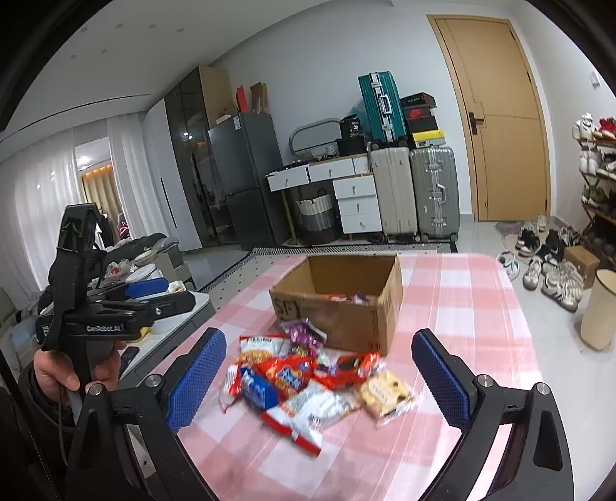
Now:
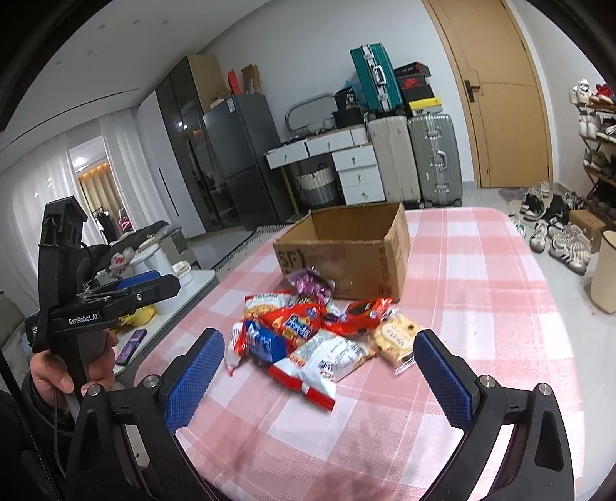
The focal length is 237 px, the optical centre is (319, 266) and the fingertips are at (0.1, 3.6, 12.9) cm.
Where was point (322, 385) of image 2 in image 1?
[310, 435]
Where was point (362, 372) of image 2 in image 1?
[347, 422]
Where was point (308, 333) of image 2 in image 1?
[299, 385]
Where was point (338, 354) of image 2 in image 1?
[326, 408]
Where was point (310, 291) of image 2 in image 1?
[303, 342]
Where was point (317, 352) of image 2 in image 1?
[307, 405]
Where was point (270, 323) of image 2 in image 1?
[263, 372]
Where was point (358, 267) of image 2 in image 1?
[350, 322]
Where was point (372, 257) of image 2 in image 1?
[364, 316]
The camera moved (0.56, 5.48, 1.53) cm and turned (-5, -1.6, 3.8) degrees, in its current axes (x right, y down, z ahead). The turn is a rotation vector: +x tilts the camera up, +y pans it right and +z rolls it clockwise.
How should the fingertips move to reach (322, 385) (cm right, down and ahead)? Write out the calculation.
Same point in image 1: (310, 435)
Lens distortion: too large to triangulate
Estimated depth ~ 24.3 cm
Right of the camera ~ 0.4 cm
Down from the camera ~ 13.4 cm
Offset = (right, down, depth) - fingertips = (0.4, 13.4, 24.3) - (0.1, 3.6, 12.9) = (0.3, 9.8, 11.4) cm
If I closed now, would that point be between the fingertips? no
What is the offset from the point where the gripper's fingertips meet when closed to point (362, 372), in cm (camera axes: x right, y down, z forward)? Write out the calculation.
Same point in image 1: (347, 422)
Lens distortion: too large to triangulate
Estimated depth ~ 28.4 cm
Right of the camera ~ 5.7 cm
Down from the camera ~ 13.7 cm
Offset = (right, down, depth) - fingertips = (5.7, 13.7, 28.4) - (0.1, 3.6, 12.9) = (5.6, 10.1, 15.5) cm
If I closed now, would that point be between the fingertips? no
